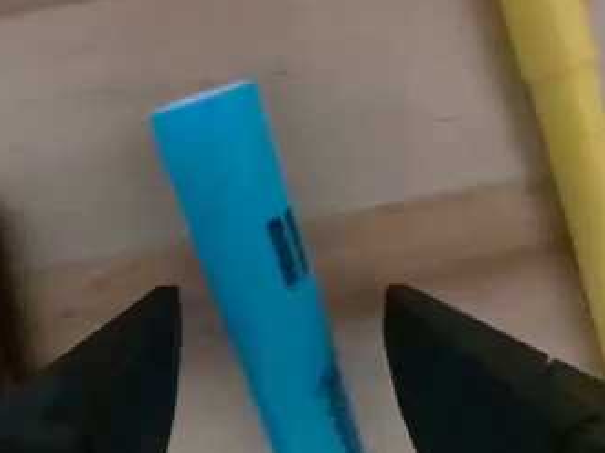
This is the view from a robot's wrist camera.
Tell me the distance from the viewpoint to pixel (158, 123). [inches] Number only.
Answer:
3.4
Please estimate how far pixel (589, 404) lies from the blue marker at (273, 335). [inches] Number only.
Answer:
1.7
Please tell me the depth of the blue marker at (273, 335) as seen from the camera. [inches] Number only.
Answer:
3.7
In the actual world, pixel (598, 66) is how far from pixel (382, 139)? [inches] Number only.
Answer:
1.6
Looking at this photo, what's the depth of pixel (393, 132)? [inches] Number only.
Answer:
4.3
